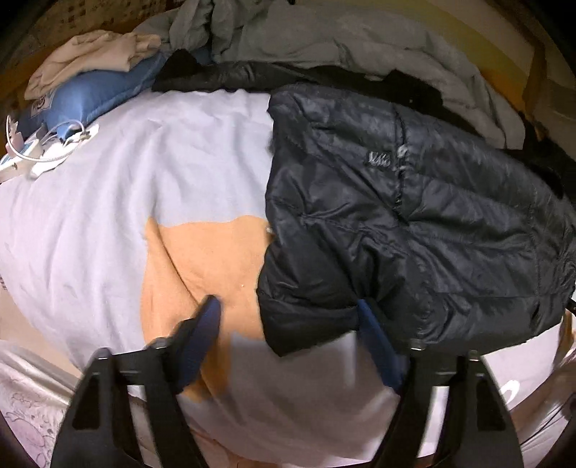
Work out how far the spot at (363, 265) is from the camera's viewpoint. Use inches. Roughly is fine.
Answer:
4 inches
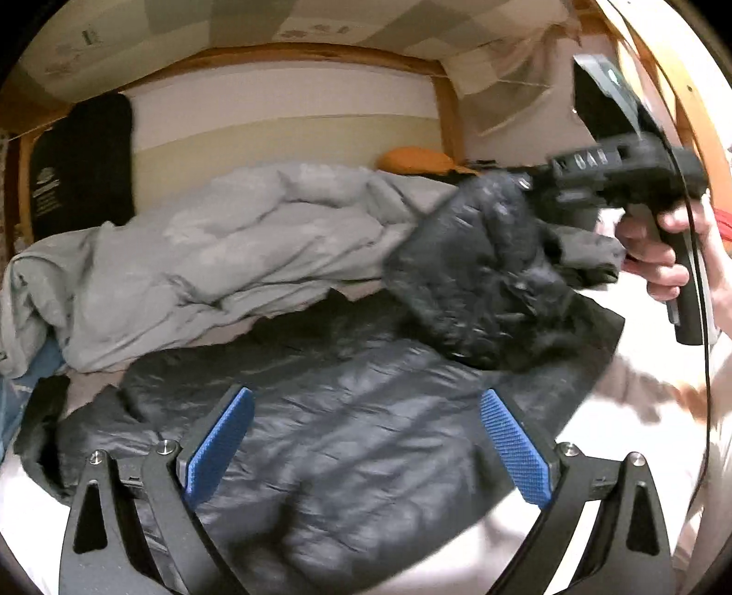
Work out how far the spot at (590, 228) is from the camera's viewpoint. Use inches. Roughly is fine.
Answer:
24 inches
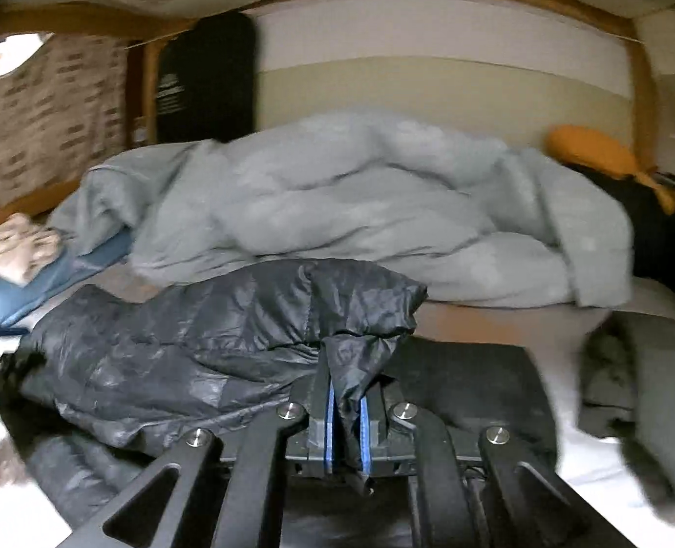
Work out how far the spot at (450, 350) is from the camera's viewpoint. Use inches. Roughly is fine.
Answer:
11 inches
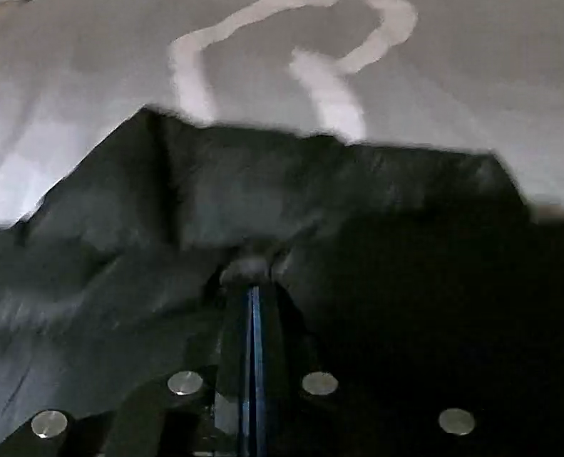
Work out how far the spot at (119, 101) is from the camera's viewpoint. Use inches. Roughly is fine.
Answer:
8 inches
